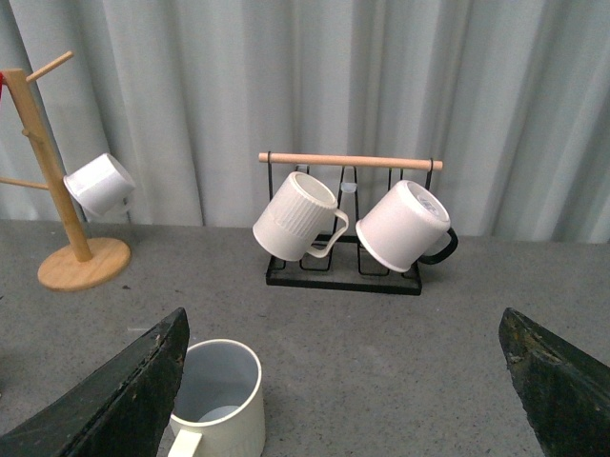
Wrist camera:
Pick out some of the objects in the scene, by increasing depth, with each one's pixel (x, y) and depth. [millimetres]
- white mug: [218, 410]; 384 mm
- white mug: [396, 231]; 465 mm
- white mug: [287, 228]; 489 mm
- white mug: [102, 184]; 524 mm
- gray curtain: [513, 98]; 561 mm
- wooden mug tree: [82, 264]; 587 mm
- black metal dish rack: [348, 266]; 594 mm

